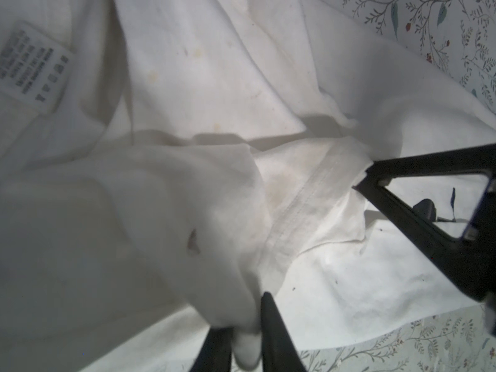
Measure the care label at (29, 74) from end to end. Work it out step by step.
Physical size: about 3.0 cm
Opposite edges: (16, 98), (50, 39)
Size in pixels = sqrt((50 - 16)^2 + (98 - 39)^2) = 68 px
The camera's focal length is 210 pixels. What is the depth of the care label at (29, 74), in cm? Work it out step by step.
Distance from the camera = focal length * physical size / size in pixels = 210 * 3.0 / 68 = 9.3 cm
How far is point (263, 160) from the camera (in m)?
0.118
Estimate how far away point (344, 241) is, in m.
0.152
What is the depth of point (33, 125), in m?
0.095
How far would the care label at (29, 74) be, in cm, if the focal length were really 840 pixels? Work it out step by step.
Distance from the camera = focal length * physical size / size in pixels = 840 * 3.0 / 68 = 37.1 cm
